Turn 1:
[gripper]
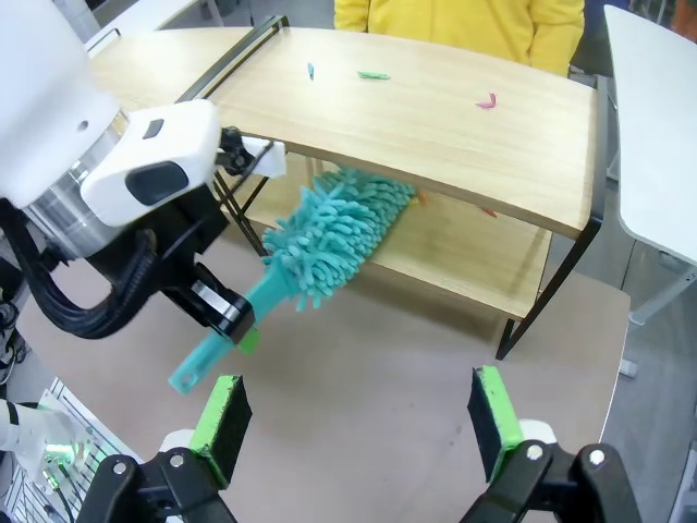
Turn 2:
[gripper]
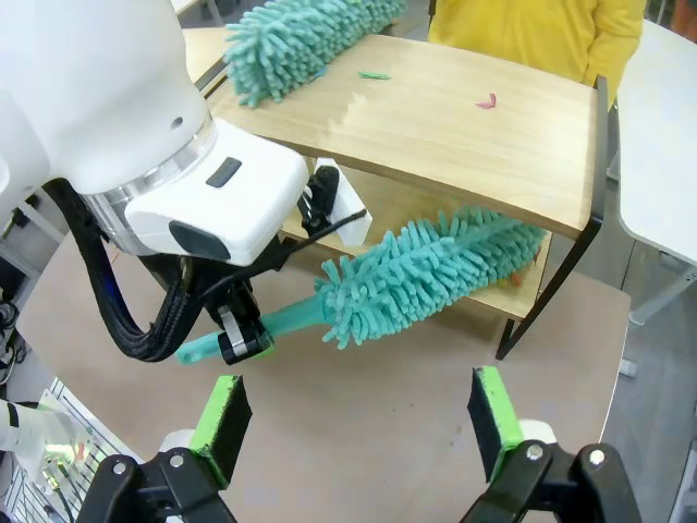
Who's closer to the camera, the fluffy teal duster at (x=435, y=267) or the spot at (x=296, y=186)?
The spot at (x=296, y=186), I think.
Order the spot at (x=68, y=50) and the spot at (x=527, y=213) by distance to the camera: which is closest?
Going with the spot at (x=68, y=50).
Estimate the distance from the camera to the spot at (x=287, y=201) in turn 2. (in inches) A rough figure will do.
About 7 in from the camera.
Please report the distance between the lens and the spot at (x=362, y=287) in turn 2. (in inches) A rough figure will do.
Roughly 14 in from the viewpoint.
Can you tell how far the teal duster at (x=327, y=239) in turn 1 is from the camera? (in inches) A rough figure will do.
Somewhere near 15 in.
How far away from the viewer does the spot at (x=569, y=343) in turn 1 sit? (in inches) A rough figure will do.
Estimated at 21 in.
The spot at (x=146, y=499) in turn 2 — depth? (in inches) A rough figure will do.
That's 3 in.
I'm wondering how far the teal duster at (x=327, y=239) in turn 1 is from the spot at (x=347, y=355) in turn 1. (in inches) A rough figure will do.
It comes to 11 in.
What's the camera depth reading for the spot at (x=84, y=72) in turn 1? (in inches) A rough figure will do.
Roughly 6 in from the viewpoint.
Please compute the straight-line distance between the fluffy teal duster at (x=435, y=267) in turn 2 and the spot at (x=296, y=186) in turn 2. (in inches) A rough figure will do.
Around 8 in.
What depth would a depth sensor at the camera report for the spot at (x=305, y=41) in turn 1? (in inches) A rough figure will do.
Looks like 17 in.
